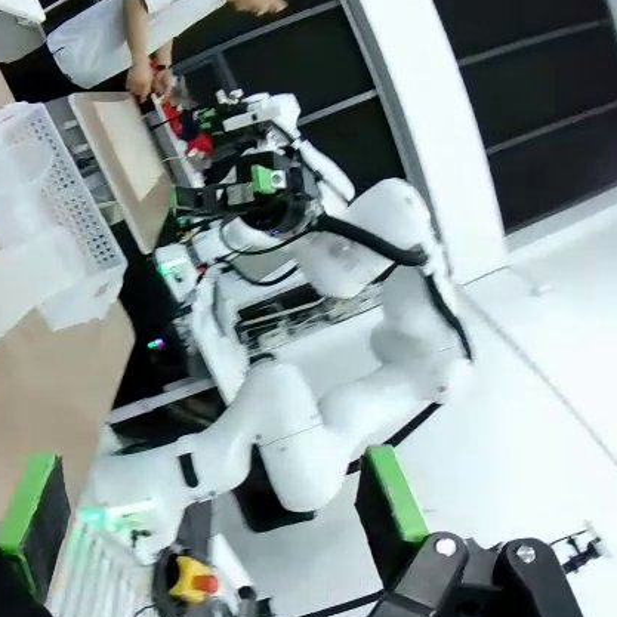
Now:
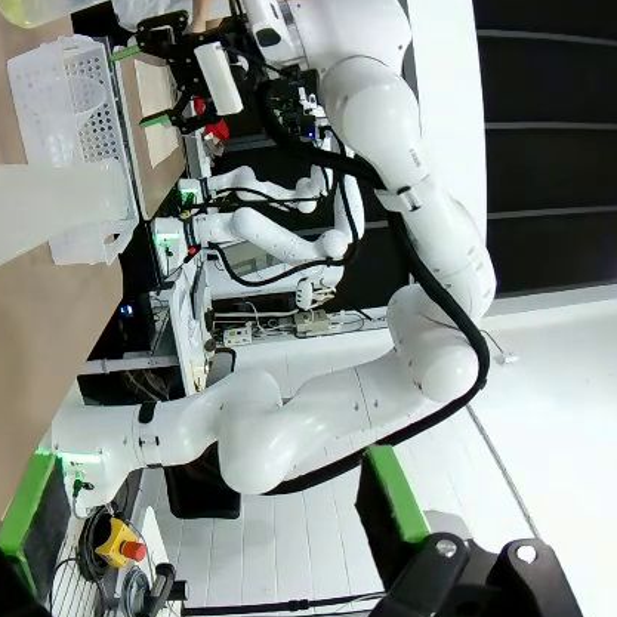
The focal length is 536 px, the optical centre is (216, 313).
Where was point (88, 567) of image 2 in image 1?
[167, 610]
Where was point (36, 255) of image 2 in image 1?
[26, 327]
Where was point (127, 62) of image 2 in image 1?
[85, 106]
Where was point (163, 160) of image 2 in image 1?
[150, 190]
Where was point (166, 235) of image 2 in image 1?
[172, 263]
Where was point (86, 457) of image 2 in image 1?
[137, 506]
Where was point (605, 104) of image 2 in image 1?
[566, 12]
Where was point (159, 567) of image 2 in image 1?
[240, 591]
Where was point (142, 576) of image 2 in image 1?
[224, 604]
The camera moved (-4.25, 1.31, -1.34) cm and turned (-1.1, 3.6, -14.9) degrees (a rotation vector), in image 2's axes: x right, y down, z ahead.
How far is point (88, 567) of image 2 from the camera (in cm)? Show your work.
Same point in image 1: (167, 610)
Lens distortion: too large to triangulate
Depth by eye ≈ 90.6 cm
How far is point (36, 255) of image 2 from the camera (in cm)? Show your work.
Same point in image 1: (26, 327)
Lens distortion: too large to triangulate
Depth by eye ≈ 60.8 cm
